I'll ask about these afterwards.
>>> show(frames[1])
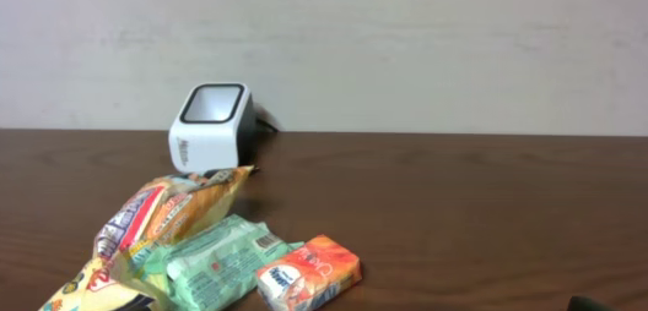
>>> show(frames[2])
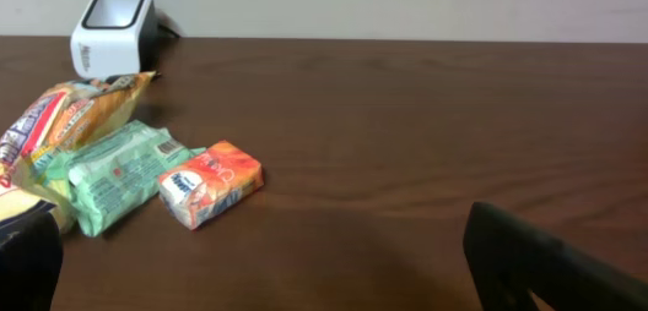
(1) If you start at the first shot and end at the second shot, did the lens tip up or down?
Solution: down
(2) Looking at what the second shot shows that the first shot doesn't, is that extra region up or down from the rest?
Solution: down
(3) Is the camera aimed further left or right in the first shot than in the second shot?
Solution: left
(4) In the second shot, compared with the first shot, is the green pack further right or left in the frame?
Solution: left
